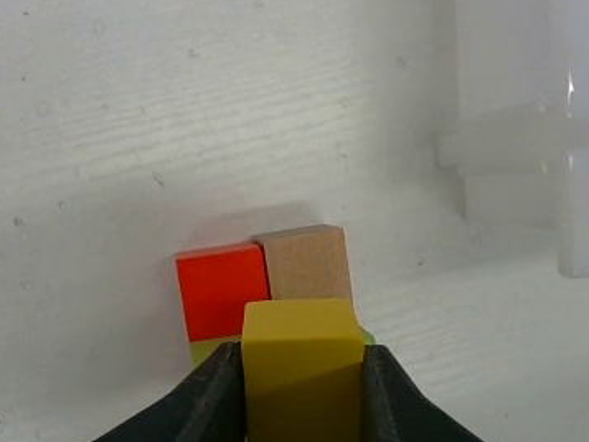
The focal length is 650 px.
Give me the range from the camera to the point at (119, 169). Roughly 21.5 centimetres.
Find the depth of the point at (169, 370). Close to 21.9 centimetres.
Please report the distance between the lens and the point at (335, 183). About 23.0 centimetres from the camera.
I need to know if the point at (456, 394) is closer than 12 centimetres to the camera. No.
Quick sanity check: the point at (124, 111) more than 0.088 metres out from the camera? Yes.
